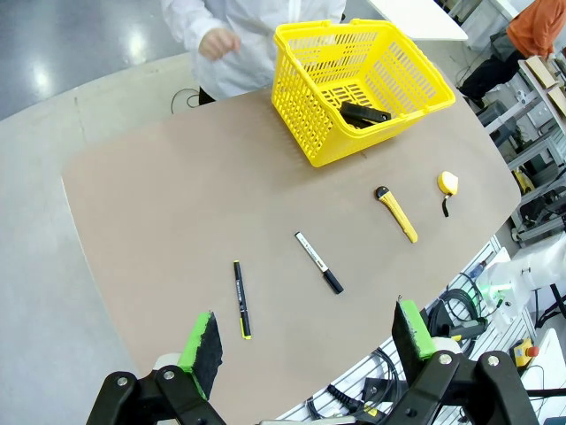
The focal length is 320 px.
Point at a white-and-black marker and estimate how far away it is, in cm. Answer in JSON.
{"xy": [327, 274], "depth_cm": 57.6}
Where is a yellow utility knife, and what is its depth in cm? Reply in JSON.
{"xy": [384, 195], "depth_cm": 66.8}
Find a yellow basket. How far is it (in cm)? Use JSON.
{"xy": [363, 62], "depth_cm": 73.2}
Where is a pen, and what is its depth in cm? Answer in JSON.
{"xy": [244, 320], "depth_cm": 51.0}
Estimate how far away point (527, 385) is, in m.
0.71
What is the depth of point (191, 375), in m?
0.10
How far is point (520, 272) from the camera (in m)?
0.77
